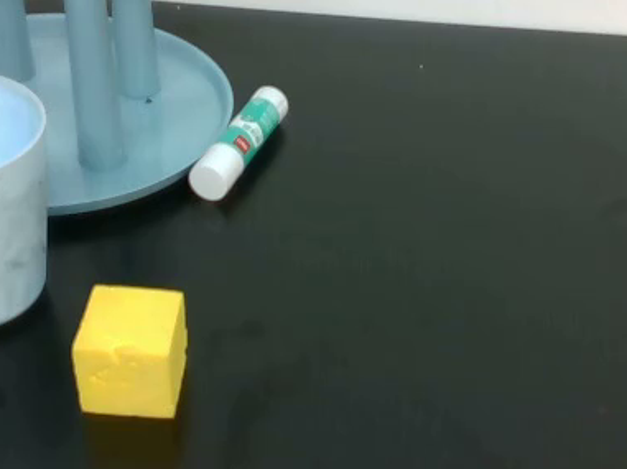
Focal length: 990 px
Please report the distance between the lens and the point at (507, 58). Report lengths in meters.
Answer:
about 0.585 m
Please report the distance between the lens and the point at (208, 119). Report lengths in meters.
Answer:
about 0.511 m
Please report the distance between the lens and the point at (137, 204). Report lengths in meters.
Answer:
about 0.457 m
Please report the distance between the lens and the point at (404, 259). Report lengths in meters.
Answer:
about 0.439 m
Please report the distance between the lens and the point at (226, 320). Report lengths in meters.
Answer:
about 0.402 m
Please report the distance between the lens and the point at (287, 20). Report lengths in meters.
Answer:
about 0.604 m
